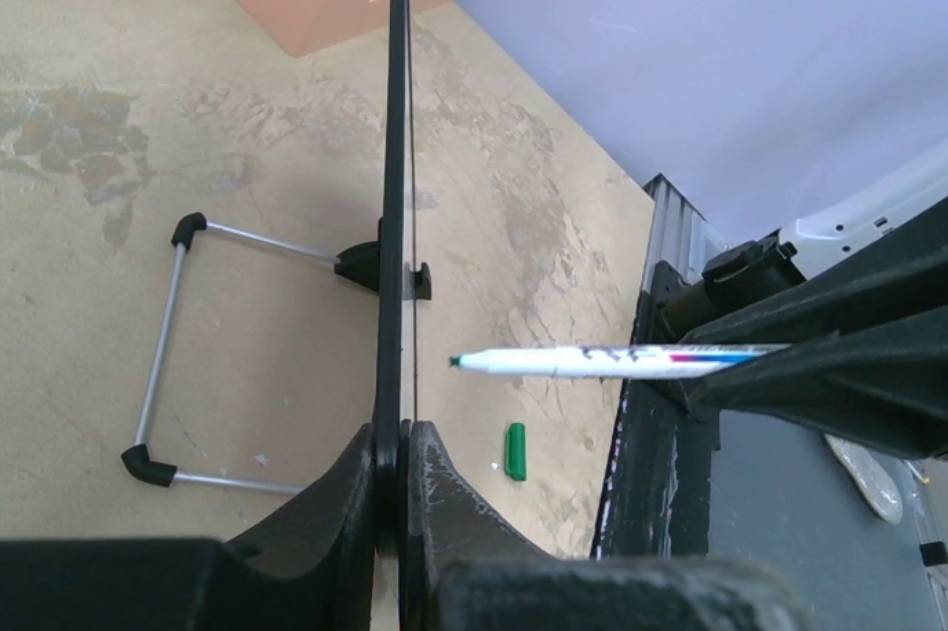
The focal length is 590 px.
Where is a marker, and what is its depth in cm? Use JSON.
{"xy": [645, 361], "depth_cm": 18.3}
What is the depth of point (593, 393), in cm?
51.2
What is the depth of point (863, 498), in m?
0.720
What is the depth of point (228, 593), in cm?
3.6
